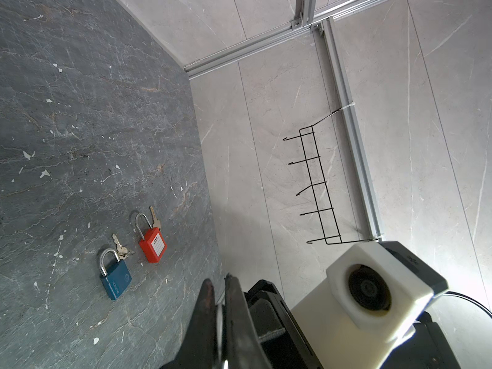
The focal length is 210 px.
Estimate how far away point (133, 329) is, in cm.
31.7
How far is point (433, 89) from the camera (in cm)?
56.7
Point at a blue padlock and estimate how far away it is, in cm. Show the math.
Pixel: (116, 278)
Opposite edges: (103, 251), (122, 292)
Span in pixels = √((122 - 103)² + (292 - 251)²) = 45 px
Actual span ≈ 6.1 cm
Depth = focal length · actual span / span in pixels = 210 · 6.1 / 45 = 28.5 cm
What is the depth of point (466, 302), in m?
0.543
